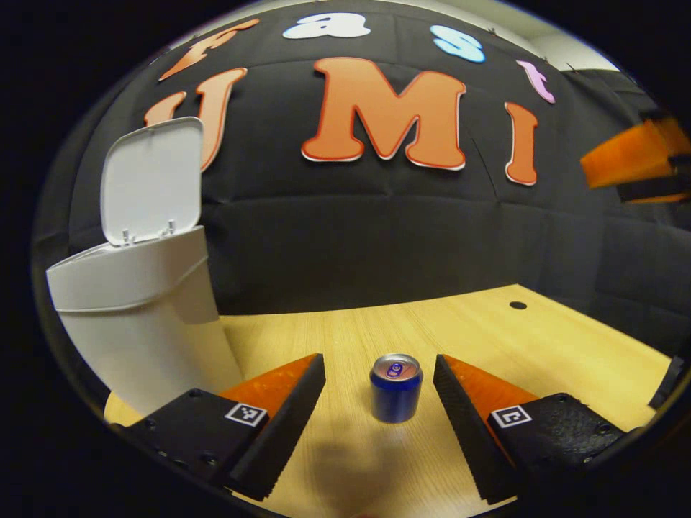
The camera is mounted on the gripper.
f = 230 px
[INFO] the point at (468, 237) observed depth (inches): 22
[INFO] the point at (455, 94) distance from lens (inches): 16
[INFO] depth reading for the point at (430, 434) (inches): 9
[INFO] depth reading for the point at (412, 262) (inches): 23
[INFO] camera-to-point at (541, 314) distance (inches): 19
